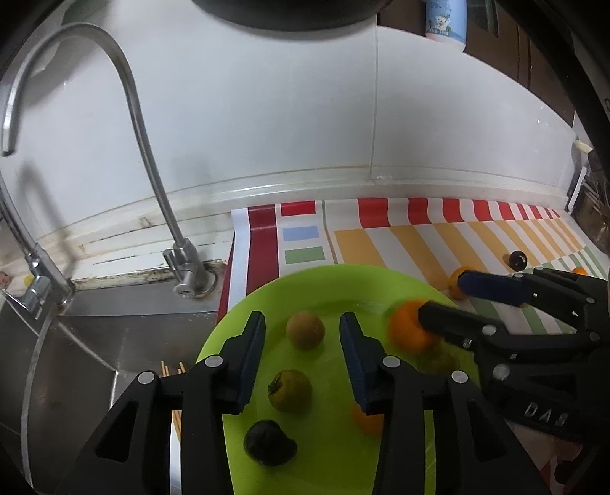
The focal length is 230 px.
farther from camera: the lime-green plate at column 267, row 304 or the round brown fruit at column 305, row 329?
the lime-green plate
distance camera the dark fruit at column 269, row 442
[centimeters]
9.7 cm
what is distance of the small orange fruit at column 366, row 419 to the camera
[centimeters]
10.7 cm
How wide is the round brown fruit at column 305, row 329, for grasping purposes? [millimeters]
27 mm
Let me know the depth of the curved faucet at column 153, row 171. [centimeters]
14.8 cm
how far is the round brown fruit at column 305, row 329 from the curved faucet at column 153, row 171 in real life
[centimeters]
16.8 cm
